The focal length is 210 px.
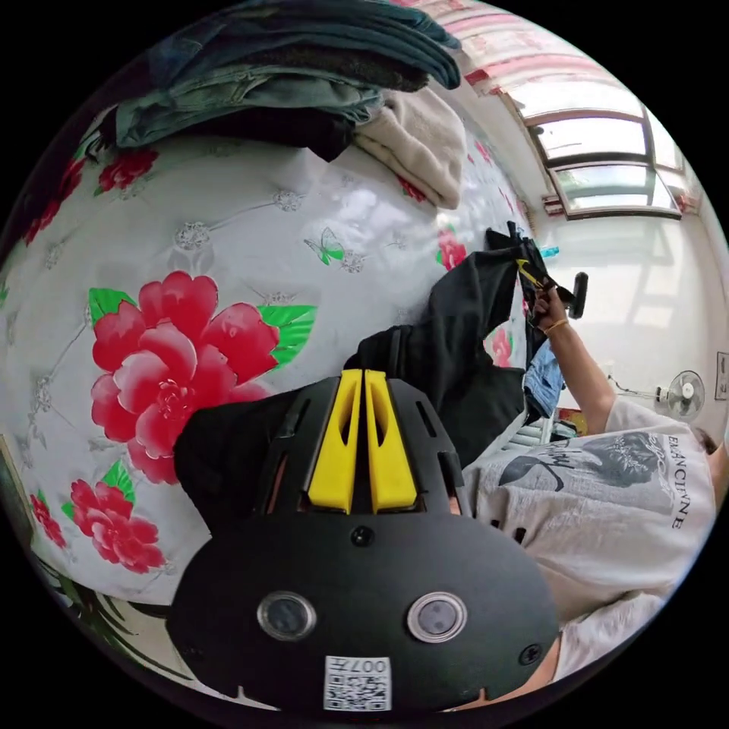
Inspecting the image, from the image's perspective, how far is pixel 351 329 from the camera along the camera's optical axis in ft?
0.836

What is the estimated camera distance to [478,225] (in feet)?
1.710

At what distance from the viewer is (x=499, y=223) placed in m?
0.684

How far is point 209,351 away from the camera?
15.8 centimetres

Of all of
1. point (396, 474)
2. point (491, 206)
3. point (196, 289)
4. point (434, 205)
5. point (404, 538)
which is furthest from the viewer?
point (491, 206)

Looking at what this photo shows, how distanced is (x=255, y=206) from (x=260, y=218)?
1.6cm

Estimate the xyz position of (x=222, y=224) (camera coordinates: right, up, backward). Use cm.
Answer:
(-14.3, 14.3, -15.1)

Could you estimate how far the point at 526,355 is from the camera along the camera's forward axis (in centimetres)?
84.3

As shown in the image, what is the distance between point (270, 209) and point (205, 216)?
7.2 cm

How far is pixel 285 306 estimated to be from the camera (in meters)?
0.202

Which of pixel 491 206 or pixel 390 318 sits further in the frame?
pixel 491 206

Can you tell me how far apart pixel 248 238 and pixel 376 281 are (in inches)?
6.65

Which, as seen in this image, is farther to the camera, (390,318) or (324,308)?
(390,318)

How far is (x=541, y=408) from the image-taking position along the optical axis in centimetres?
83.8

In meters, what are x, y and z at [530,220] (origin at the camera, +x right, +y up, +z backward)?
(1.728, 1.583, -1.515)

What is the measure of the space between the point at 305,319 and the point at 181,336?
125 millimetres

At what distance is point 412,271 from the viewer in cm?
32.3

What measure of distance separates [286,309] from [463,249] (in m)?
0.462

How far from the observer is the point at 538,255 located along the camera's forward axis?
2.796 ft

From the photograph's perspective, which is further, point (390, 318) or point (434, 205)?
point (434, 205)

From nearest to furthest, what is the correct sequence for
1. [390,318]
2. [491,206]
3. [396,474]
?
[396,474], [390,318], [491,206]

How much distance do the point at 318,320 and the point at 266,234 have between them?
11.1 centimetres

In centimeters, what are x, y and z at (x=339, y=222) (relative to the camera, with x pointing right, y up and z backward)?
(-3.6, 19.0, -23.5)
